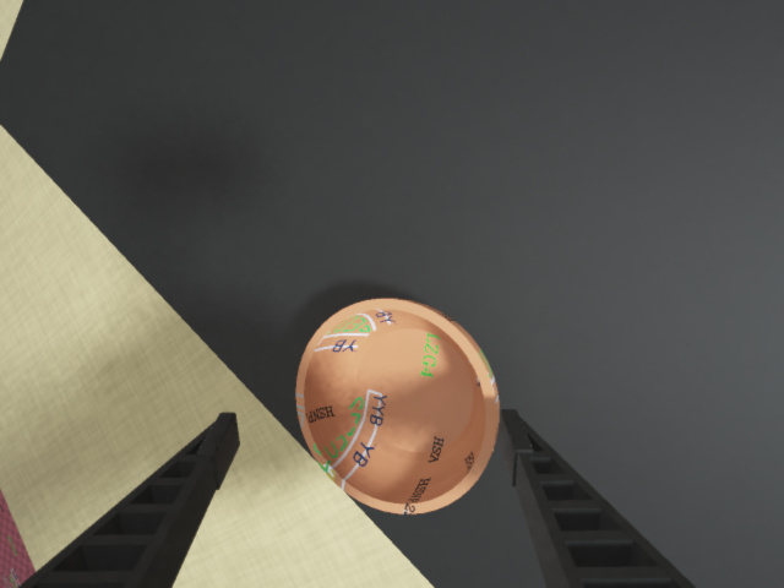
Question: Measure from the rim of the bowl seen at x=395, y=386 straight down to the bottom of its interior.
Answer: 26 millimeters

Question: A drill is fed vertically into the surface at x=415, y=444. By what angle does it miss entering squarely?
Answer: 0°

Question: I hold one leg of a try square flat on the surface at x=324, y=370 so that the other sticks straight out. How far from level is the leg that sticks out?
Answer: 18°

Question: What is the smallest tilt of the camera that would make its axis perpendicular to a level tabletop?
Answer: 23°

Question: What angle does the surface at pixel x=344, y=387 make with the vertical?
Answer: 39°

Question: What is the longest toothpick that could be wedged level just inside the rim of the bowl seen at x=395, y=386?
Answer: 75 millimeters

